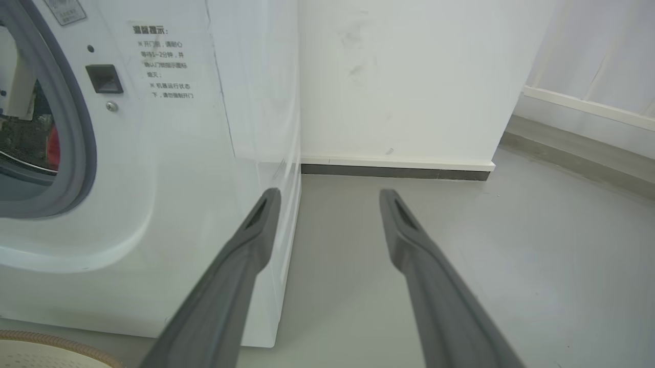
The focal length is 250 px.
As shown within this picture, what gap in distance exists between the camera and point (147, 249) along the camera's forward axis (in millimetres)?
287

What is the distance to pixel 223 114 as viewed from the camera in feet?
0.633

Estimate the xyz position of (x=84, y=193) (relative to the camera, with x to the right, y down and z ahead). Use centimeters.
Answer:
(-26.5, 1.4, 26.8)

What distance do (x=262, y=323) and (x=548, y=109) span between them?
62.35 inches

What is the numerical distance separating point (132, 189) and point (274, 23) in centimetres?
27.0

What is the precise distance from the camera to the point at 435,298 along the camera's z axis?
0.220ft

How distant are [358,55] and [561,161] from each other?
1.035 m

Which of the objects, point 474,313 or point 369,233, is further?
point 369,233

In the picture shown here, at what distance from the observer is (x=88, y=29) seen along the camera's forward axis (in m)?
0.174

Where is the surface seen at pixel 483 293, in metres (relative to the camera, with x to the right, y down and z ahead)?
(0.365, 0.260, 0.573)

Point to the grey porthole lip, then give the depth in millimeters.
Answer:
(84, 154), 236 millimeters

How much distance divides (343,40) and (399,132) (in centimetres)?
33.6

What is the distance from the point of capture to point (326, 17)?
0.672 meters

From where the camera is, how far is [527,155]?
3.700 feet

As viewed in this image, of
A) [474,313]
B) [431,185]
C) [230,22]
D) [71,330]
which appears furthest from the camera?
[431,185]

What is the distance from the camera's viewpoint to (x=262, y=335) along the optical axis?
0.424 m

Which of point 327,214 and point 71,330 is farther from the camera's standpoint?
point 327,214

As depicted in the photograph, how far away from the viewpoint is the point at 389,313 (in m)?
0.535
